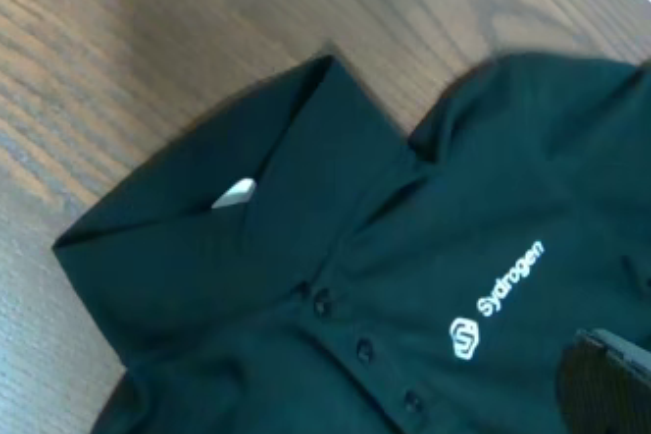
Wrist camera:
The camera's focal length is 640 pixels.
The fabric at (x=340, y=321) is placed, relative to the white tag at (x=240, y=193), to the right in this shot.
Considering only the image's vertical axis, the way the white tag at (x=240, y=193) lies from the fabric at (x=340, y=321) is up.
